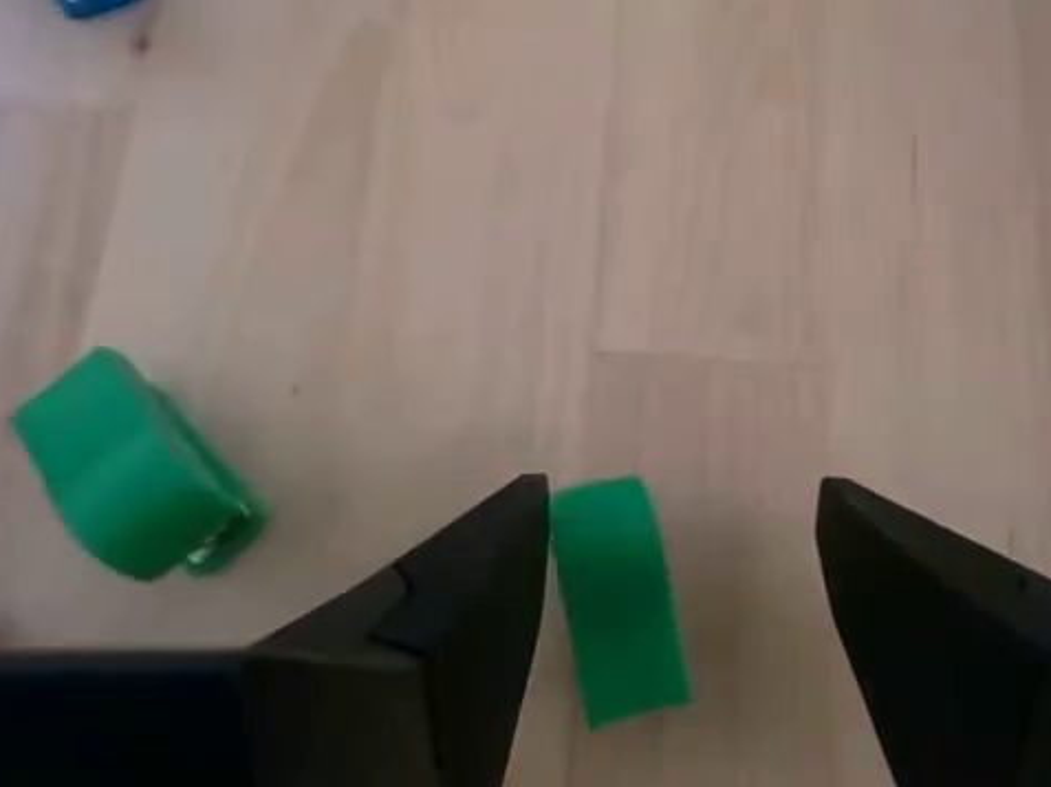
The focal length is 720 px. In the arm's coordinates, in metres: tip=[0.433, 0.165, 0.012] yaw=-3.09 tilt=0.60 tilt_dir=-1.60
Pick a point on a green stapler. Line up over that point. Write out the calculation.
Green stapler: pixel (618, 600)
Where the gripper would land: (673, 520)
Offset right in the image ≈ -0.012 m
Offset up in the image ≈ -0.013 m
Image right, in the arm's axes = (cos(yaw), sin(yaw)) = (cos(-3.09), sin(-3.09)) = (-0.999, -0.052)
Image up, in the arm's axes = (-sin(yaw), cos(yaw)) = (0.052, -0.999)
Move = offset right × image right + offset up × image up = -0.012 × (-0.999, -0.052) + (-0.013) × (0.052, -0.999) = (0.011, 0.014) m
New position = tip + move = (0.433, 0.165) + (0.011, 0.014) = (0.444, 0.179) m
Distance to move = √(0.011² + 0.014²) = 0.018 m
Lined up already (within 0.02 m)? 0.018 < 0.02, so yes
